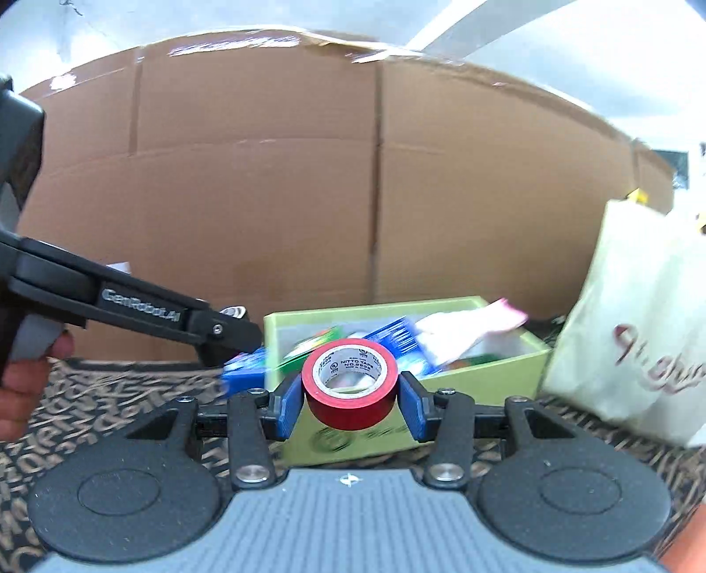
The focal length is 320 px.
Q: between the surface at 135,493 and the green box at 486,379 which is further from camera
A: green box at 486,379
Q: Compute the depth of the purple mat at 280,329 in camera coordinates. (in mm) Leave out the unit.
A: Not in view.
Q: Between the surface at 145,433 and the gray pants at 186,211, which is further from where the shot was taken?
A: Gray pants not found.
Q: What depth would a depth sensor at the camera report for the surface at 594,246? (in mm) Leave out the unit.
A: 539
